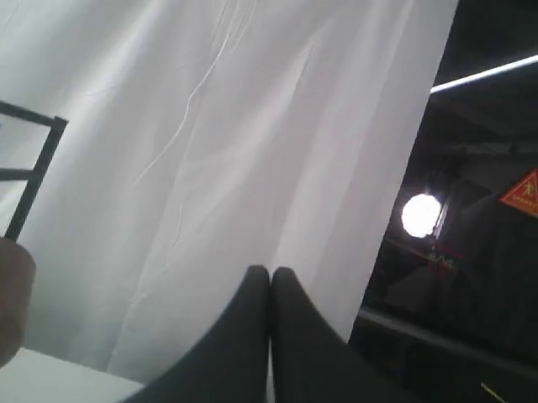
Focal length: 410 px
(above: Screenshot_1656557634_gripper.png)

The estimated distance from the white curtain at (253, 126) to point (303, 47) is 15.9 centimetres.
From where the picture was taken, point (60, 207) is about 65.9 centimetres away.
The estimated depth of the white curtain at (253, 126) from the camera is 69.6 centimetres.
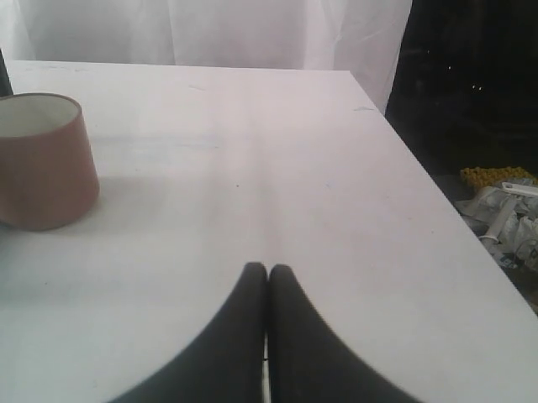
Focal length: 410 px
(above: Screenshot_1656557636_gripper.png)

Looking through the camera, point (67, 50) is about 73.7 centimetres away.
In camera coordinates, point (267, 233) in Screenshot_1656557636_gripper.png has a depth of 35.9 centimetres.
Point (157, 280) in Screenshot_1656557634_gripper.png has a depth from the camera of 69.5 centimetres.
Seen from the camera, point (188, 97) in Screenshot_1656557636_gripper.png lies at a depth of 58.6 centimetres.
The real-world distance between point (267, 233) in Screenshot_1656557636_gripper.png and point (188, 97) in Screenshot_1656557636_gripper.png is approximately 30.2 centimetres.
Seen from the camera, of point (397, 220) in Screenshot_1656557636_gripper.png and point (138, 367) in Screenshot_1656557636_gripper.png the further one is point (397, 220) in Screenshot_1656557636_gripper.png.
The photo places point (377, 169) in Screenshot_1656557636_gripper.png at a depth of 45.5 centimetres.
